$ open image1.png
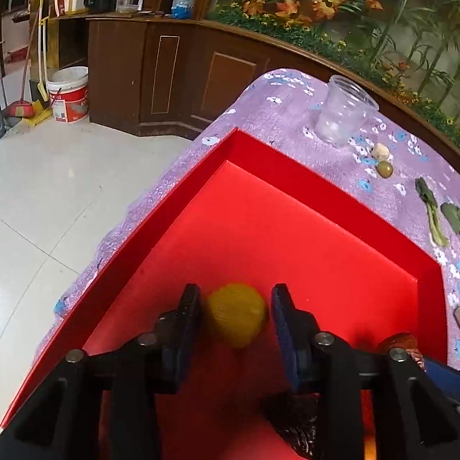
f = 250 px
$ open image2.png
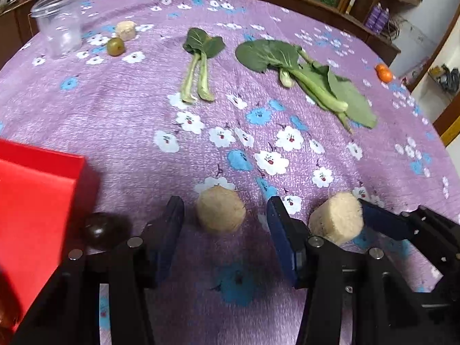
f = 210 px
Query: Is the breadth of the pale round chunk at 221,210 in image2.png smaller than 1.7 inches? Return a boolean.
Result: true
